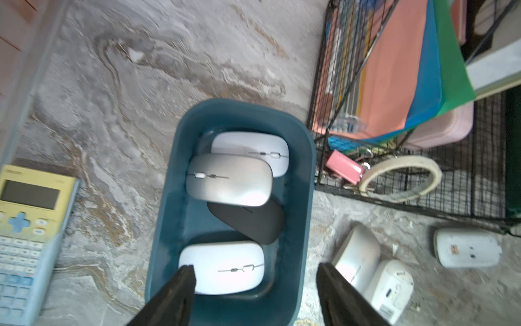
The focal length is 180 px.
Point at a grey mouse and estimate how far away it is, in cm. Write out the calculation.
Location: (225, 179)
Edge pixels: (186, 174), (272, 184)
Size in the image = sqrt((272 - 186)^2 + (184 - 174)^2) = 87 px
Real size: about 10.4 cm
Distance from the camera = focal length * real size / size in the image = 180 * 10.4 / 87 = 21.5 cm
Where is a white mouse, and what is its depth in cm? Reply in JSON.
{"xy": [228, 264], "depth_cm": 23.1}
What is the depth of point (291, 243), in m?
0.236
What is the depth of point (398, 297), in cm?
25.3
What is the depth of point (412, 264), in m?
0.294
